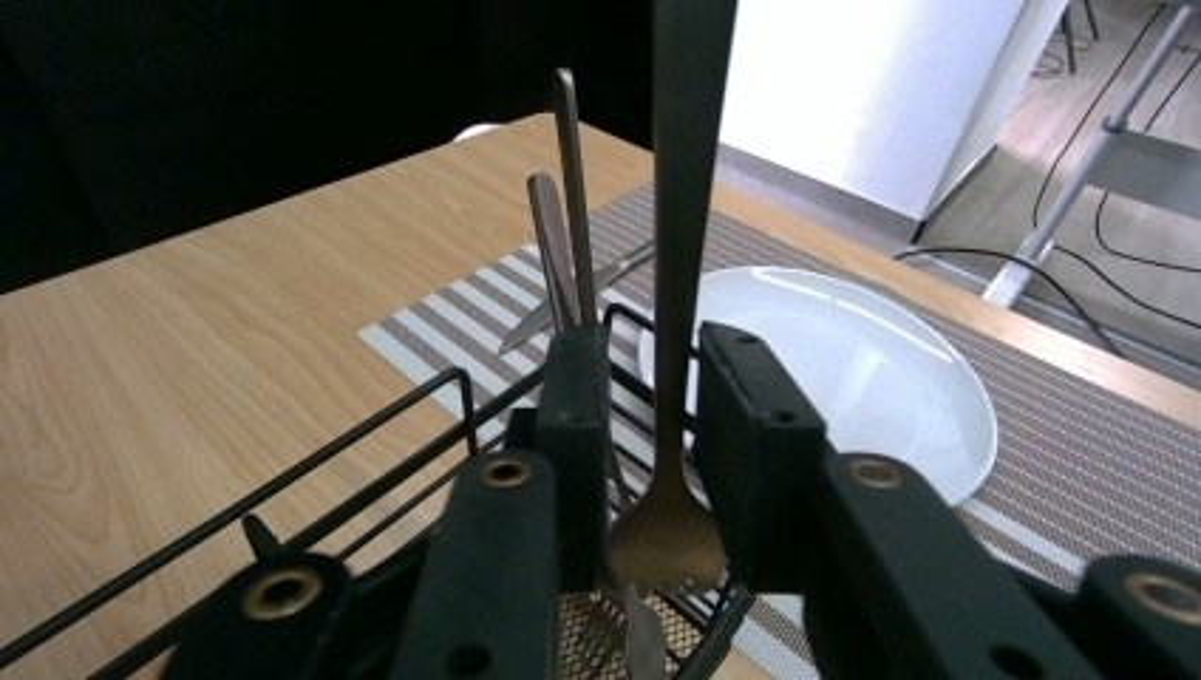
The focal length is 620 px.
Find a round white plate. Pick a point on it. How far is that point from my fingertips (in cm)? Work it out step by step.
Where the fingertips would meet: pixel (647, 386), depth ≈ 11.2 cm
Round white plate: pixel (890, 383), depth ≈ 36.9 cm
Ahead = object depth - fingertip depth = 36.9 - 11.2 = 25.7 cm
Right of the fingertips ≈ 16.7 cm
Down from the fingertips ≈ 1.7 cm
Straight-line distance = sqrt(ahead^2 + right^2 + down^2) = sqrt(25.7^2 + 16.7^2 + 1.7^2) = 30.7 cm
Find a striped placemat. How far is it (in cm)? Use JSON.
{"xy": [1089, 491], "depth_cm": 32.4}
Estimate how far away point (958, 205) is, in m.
1.854
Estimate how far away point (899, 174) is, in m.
1.620
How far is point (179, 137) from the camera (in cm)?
103.0
